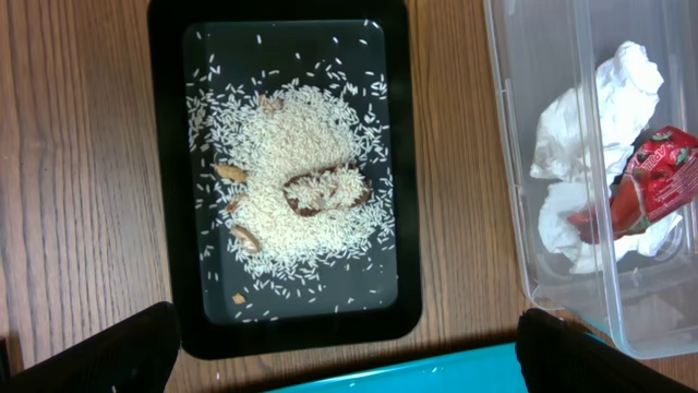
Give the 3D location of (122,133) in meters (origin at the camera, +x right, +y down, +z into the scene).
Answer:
(-0.183, -0.052, 0.281)

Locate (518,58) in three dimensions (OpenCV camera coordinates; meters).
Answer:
(0.148, -0.124, 0.311)

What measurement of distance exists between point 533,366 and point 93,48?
13.81 inches

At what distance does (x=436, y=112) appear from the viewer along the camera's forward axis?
0.313 m

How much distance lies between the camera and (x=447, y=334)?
32.3cm

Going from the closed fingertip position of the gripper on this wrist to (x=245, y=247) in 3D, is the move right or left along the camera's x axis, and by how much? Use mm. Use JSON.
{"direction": "left", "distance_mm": 86}

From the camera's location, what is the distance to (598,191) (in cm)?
23.0

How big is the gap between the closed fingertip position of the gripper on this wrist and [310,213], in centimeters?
20.6

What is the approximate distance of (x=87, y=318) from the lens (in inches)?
11.19

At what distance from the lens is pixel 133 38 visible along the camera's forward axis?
27.9 centimetres

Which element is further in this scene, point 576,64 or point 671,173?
point 671,173

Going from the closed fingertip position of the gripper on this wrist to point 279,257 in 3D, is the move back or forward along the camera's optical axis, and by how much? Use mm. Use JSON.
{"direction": "forward", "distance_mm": 203}

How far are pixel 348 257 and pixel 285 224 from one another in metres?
0.061

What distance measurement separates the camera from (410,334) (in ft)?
1.045

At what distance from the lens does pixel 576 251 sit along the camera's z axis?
0.308 meters

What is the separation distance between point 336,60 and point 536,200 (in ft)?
0.703

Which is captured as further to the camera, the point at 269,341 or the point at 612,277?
the point at 269,341

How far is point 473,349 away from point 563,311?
0.096m

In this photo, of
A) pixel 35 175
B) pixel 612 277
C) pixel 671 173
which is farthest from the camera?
pixel 671 173

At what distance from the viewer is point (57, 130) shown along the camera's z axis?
0.904 feet

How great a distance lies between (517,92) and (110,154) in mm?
348

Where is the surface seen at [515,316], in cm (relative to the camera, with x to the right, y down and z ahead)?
(15.5, 11.1, 33.1)

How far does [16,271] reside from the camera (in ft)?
0.908

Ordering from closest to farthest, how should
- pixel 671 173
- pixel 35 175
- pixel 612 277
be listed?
pixel 612 277
pixel 35 175
pixel 671 173

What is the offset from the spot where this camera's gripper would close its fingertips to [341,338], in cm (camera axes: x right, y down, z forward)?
(-0.7, 8.8, 21.1)

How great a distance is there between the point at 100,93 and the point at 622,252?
0.468m
